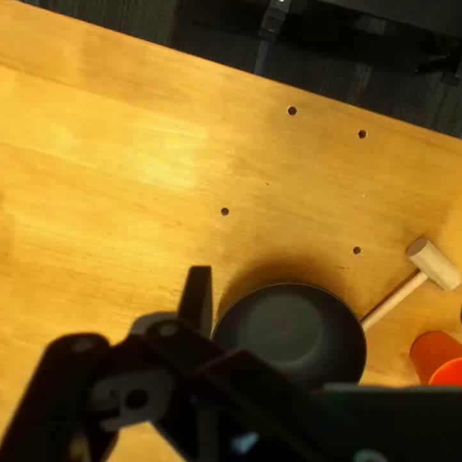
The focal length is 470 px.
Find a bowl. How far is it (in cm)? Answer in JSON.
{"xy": [290, 327], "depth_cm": 56.6}
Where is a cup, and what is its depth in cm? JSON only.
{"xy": [453, 366], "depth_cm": 54.1}
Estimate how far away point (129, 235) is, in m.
0.540
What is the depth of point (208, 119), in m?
0.507
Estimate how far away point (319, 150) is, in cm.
51.4
